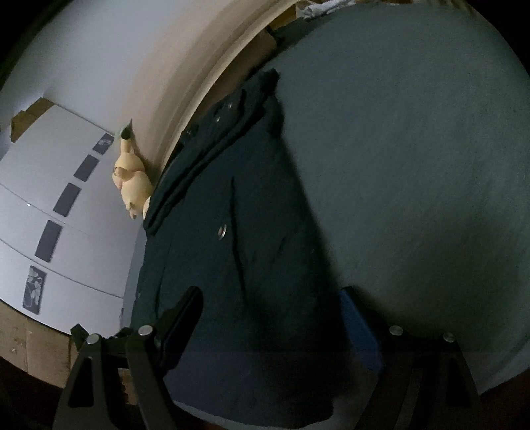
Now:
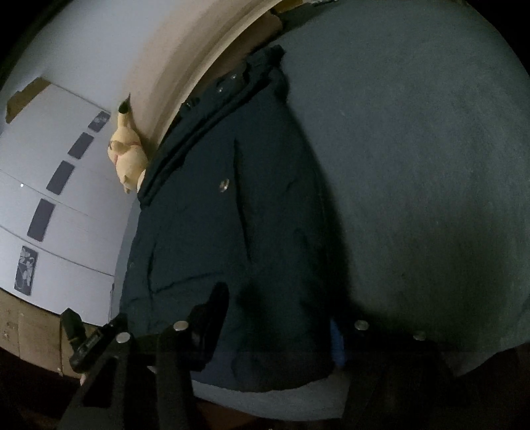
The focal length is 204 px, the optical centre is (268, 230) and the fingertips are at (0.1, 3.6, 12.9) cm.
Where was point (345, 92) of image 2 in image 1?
[338, 122]
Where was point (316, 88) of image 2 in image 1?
[309, 118]
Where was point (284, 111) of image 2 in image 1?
[278, 149]
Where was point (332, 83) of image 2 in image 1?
[326, 111]
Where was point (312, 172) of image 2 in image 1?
[304, 223]
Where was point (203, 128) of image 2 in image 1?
[203, 161]
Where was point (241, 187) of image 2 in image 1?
[238, 234]
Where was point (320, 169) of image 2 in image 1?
[312, 214]
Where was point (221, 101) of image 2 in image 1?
[218, 134]
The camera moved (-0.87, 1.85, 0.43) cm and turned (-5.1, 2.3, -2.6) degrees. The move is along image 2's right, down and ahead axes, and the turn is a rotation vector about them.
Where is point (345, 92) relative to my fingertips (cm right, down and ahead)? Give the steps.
In image 1: (338, 122)
Lens distortion: too large to triangulate
Depth by eye ≈ 14.2 cm
Right of the camera ≈ 6.9 cm
Down from the camera ≈ -12.5 cm
Offset = (right, down, depth) - fingertips = (6.9, -12.5, 14.2) - (0.1, 3.6, 12.9) = (6.8, -16.1, 1.3) cm
Between the fingers? no
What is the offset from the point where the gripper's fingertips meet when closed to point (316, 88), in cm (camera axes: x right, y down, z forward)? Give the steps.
In image 1: (309, 118)
Lens distortion: too large to triangulate
Depth by eye ≈ 17.0 cm
Right of the camera ≈ 4.9 cm
Down from the camera ≈ -14.9 cm
Offset = (right, down, depth) - fingertips = (4.9, -14.9, 17.0) - (0.1, 3.6, 12.9) = (4.8, -18.5, 4.1) cm
Between the fingers? no
